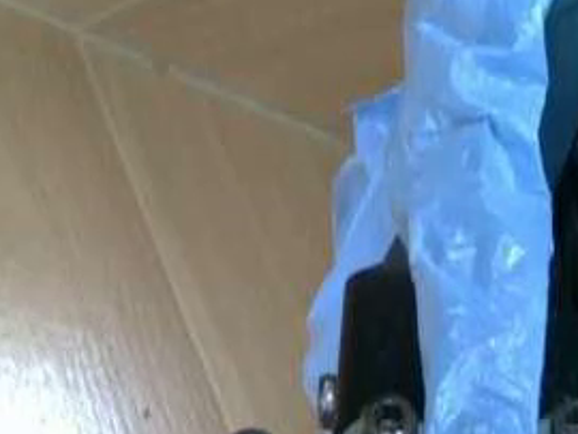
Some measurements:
Where along the depth axis is pixel [264, 227], counting from the camera, in cm? Return JSON. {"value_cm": 33.4}
How far does the camera sit from pixel [101, 73], in cm? Return JSON. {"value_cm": 34.8}
How much distance lies between pixel [101, 73] and pixel [153, 144], point to point, in cm? Return JSON. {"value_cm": 3.7}
Estimate the camera's range to pixel [24, 174]. Report lengths in cm. Return JSON. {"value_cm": 33.0}
Camera distance of pixel [296, 266], in cm? Return JSON. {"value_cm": 33.0}
